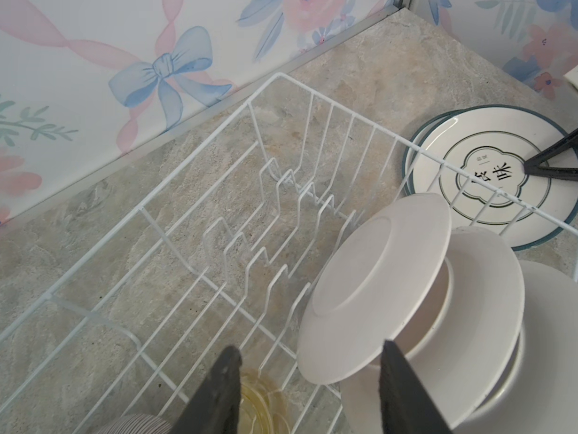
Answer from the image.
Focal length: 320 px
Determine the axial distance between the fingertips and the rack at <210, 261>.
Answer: 22.5 centimeters
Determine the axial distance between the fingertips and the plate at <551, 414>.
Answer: 3.8 centimeters
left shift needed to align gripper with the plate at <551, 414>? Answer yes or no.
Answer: no
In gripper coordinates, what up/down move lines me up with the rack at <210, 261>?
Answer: down by 15.3 centimeters
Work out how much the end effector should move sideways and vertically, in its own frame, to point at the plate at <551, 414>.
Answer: right by 13.7 centimeters, down by 9.7 centimeters
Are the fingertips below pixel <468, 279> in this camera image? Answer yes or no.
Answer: yes
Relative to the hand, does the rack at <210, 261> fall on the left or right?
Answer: left
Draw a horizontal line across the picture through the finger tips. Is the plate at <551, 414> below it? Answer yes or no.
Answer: yes
